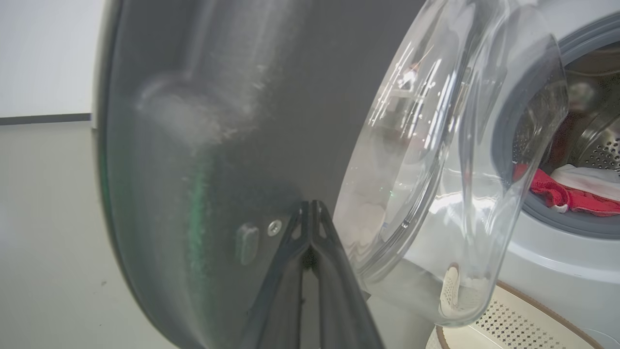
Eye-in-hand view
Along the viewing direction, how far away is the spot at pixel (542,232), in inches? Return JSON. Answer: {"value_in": 15.7}
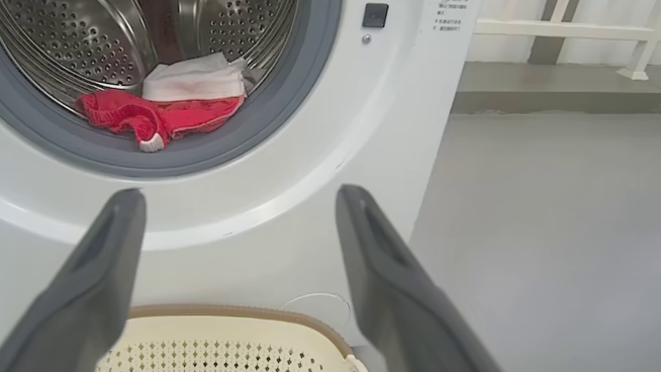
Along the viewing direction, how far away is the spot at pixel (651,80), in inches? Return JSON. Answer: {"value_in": 67.0}
